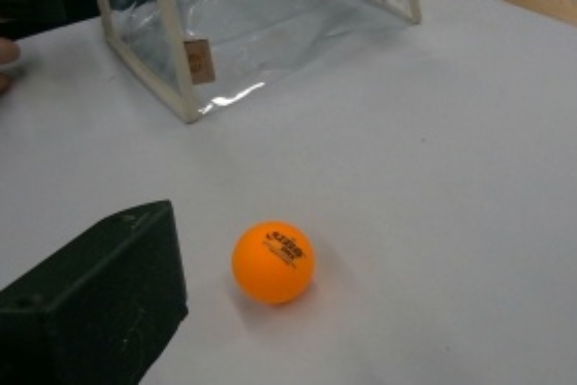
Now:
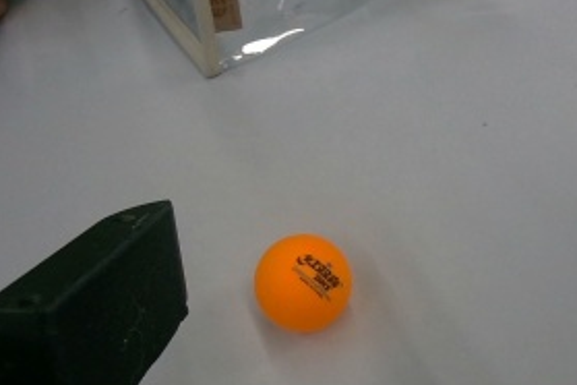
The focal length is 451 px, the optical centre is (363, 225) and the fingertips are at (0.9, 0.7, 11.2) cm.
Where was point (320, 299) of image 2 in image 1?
[286, 266]
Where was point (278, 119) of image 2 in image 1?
[248, 150]
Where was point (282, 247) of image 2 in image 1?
[253, 230]
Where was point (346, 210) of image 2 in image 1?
[310, 213]
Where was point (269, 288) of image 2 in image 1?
[244, 262]
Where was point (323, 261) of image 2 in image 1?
[288, 237]
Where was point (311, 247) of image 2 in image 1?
[277, 227]
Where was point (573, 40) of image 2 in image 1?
[495, 74]
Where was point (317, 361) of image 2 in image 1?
[289, 330]
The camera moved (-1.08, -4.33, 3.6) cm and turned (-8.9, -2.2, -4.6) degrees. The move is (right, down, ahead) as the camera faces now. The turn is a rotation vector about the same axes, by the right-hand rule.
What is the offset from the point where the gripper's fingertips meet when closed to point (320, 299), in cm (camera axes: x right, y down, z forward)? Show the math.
In image 1: (286, 266)
Lens distortion: small
Without the rotation = (286, 266) rotated by (8.9, 2.2, 4.6) degrees = (304, 190)
Parallax in y = 190 - 299 = -109 px
Pixels from centre = 190 - 225 = -35 px
Depth = (focal length · move down - pixels from centre · move ahead) / parallax = (451 · (-4.33) - (-35) · 3.6) / (-109) = (-1952.83 - (-126)) / (-109) = -1826.83 / (-109) = 16.8 cm
Right of the camera = (x - centre x) · depth / focal length = (320 - 363) · 16.8 / 451 = -1.6 cm
Down from the camera = (y - centre y) · depth / focal length = (299 - 225) · 16.8 / 451 = 2.8 cm
Offset = (right, down, depth) - fingertips = (-1.6, 2.8, 16.8) - (0.9, 0.7, 11.2) = (-2.5, 2.1, 5.6) cm
Is that point where the fingertips would close? no
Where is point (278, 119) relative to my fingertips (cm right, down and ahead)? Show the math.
In image 1: (248, 150)
Lens distortion: small
Without the rotation = (248, 150) rotated by (8.9, 2.2, 4.6) degrees = (271, 68)
Parallax in y = 68 - 119 = -51 px
Pixels from centre = 68 - 225 = -157 px
Depth = (focal length · move down - pixels from centre · move ahead) / parallax = (451 · (-4.33) - (-157) · 3.6) / (-51) = (-1952.83 - (-565.2)) / (-51) = -1387.63 / (-51) = 27.2 cm
Right of the camera = (x - centre x) · depth / focal length = (278 - 363) · 27.2 / 451 = -5.1 cm
Down from the camera = (y - centre y) · depth / focal length = (119 - 225) · 27.2 / 451 = -6.4 cm
Offset = (right, down, depth) - fingertips = (-5.1, -6.4, 27.2) - (0.9, 0.7, 11.2) = (-6.0, -7.1, 16.0) cm
Is that point where the fingertips would close? no
